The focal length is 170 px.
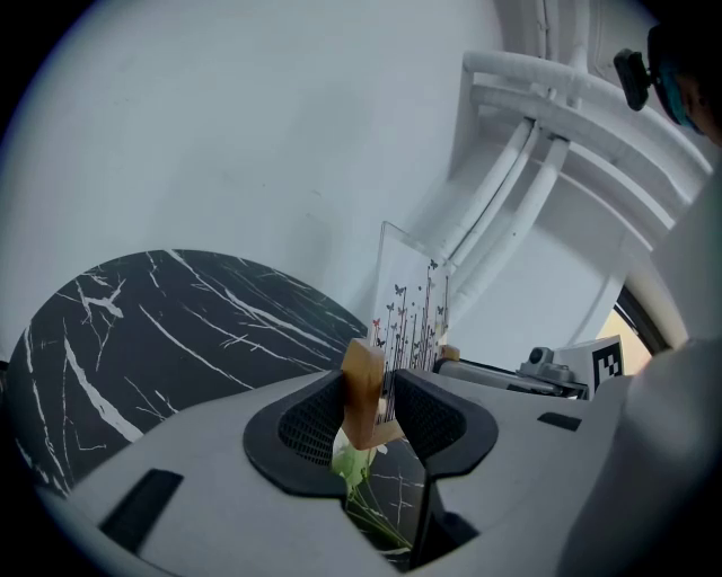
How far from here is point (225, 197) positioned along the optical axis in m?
0.331

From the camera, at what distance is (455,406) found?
0.061 meters

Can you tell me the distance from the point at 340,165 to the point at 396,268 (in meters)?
0.527

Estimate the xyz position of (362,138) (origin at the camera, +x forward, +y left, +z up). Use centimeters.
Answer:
(44.9, 0.5, 48.8)

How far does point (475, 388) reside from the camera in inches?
2.84

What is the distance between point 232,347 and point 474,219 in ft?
2.769

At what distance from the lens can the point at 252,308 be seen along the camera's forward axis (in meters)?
0.336

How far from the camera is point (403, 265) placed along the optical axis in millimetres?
121

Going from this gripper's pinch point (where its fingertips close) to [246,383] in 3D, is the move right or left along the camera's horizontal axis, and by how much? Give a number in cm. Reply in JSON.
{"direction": "left", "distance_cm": 18.1}

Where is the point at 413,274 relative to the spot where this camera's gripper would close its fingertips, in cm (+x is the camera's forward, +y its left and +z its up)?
(1.4, -2.9, 6.3)

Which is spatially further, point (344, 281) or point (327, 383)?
point (344, 281)

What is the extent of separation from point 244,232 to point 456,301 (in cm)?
74.7

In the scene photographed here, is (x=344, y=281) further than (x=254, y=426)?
Yes

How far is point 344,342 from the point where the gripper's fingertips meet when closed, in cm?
35.0

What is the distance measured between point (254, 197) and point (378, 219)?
505mm

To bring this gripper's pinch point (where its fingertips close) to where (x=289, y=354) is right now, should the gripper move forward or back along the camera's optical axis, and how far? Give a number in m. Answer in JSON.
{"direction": "forward", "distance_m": 0.191}

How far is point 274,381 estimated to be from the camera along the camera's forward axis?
23.5 cm

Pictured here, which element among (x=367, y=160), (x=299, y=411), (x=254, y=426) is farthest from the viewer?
(x=367, y=160)

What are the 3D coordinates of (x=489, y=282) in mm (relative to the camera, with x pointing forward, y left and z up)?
(561, -471, 20)

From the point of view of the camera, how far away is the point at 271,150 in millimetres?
333

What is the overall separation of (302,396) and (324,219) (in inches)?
22.98

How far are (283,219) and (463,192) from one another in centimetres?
94.2

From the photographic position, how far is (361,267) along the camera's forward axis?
0.867 m

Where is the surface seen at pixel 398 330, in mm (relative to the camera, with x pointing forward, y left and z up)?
(115, -24, -30)

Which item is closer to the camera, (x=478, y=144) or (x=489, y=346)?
(x=489, y=346)

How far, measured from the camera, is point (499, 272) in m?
0.548

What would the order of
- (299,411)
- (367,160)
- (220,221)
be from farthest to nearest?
(367,160) → (220,221) → (299,411)
